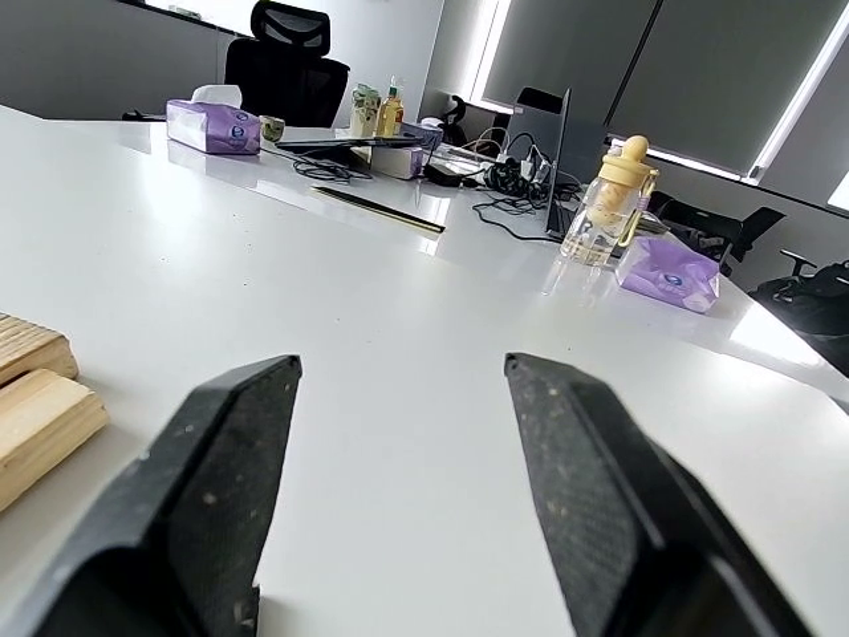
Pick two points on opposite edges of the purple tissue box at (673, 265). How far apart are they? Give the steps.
True size: about 8.8 cm
Edge pixels: (661, 300), (680, 245)
Size in pixels = sqrt((680 - 661)^2 + (300 - 245)^2) = 58 px
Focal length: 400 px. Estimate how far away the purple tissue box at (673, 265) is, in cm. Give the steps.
Depth = focal length * true size / size in pixels = 400 * 8.8 / 58 = 60.7 cm
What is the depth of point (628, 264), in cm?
59.9
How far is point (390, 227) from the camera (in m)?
0.565
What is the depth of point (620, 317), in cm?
48.1
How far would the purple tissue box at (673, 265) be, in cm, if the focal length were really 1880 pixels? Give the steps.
Depth = focal length * true size / size in pixels = 1880 * 8.8 / 58 = 285.2 cm
